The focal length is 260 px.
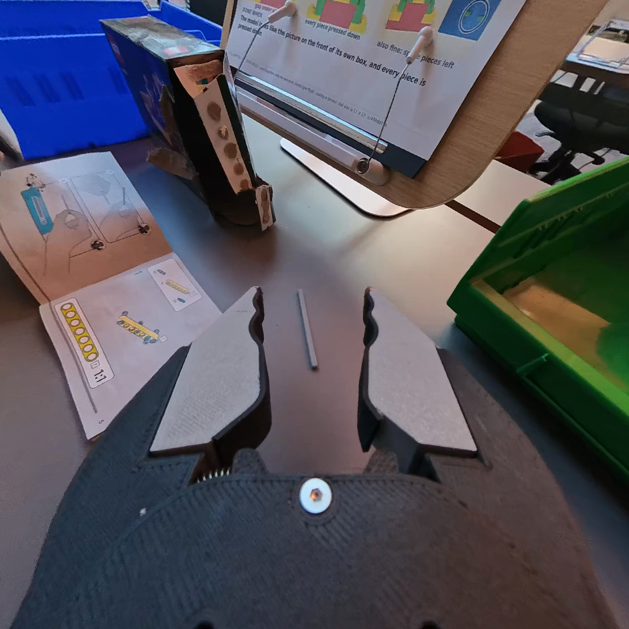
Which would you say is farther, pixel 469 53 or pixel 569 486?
pixel 469 53

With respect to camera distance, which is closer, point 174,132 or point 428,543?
point 428,543

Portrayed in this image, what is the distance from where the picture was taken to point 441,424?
67 millimetres

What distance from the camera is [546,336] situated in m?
0.153

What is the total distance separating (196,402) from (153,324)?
0.152 metres

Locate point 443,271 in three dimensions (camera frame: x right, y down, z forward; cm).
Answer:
(12.5, -4.2, 25.4)

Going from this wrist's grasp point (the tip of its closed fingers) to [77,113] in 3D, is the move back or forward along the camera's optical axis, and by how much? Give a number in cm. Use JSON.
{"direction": "forward", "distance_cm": 15.2}

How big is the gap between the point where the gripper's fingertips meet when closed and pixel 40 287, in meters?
0.209

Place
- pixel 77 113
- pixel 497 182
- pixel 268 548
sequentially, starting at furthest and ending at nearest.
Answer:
pixel 497 182, pixel 77 113, pixel 268 548

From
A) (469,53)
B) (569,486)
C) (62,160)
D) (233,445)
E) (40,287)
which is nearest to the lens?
(233,445)

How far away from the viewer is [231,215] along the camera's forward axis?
0.897ft

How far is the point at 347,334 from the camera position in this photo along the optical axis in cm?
20.5

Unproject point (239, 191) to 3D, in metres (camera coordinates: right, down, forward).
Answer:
(-0.063, -0.104, 0.223)

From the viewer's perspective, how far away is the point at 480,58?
0.173m

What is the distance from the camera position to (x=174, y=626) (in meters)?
0.036

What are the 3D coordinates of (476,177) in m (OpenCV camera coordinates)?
(0.117, -0.099, 0.190)

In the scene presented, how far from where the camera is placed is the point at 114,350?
0.596 feet

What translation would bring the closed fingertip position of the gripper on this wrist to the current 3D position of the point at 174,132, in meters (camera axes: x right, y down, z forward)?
(-0.125, -0.149, 0.083)

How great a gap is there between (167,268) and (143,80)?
0.544ft

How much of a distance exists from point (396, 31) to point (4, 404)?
1.203ft

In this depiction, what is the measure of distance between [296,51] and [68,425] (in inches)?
13.88

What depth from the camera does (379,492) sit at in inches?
1.98

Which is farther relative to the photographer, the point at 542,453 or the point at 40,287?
the point at 40,287

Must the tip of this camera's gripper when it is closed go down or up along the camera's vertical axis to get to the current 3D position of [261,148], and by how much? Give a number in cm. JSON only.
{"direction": "up", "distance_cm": 22.1}

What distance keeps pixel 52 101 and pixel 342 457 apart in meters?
0.457

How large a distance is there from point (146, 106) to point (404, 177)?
0.852ft

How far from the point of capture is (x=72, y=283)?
0.675ft
